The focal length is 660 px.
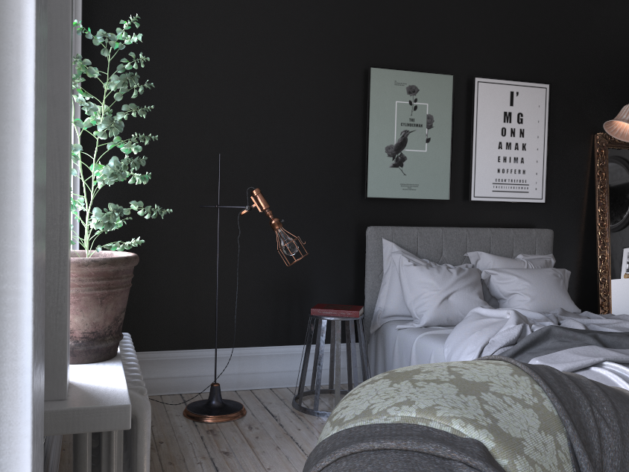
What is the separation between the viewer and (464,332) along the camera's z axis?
13.7 feet

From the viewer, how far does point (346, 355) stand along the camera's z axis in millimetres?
5437

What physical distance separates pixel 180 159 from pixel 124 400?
3.43 metres

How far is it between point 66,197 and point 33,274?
3.65ft

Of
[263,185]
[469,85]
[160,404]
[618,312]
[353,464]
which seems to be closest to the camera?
[353,464]

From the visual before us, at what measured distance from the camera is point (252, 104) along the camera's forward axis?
16.8ft

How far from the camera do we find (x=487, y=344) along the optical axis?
12.8 ft

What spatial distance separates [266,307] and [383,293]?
3.05 feet

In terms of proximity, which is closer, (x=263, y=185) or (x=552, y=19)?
(x=263, y=185)

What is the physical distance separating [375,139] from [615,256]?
2.60m

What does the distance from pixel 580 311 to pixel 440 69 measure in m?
2.28

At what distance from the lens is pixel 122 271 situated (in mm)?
2119

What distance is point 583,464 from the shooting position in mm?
1096

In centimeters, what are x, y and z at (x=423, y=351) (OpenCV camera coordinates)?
(73, 77, 444)

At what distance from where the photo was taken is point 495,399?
3.62ft

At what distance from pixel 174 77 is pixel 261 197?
1247 mm

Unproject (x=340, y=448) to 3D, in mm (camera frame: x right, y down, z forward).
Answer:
(35, 280, 873)

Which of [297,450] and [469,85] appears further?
[469,85]

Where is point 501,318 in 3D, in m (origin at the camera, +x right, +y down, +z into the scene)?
(1.19, 0.53, 4.24)

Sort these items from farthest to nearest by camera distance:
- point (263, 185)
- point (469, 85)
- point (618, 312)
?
point (618, 312) > point (469, 85) > point (263, 185)

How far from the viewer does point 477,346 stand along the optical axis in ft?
12.9

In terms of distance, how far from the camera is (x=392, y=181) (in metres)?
5.47

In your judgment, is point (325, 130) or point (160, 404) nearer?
point (160, 404)
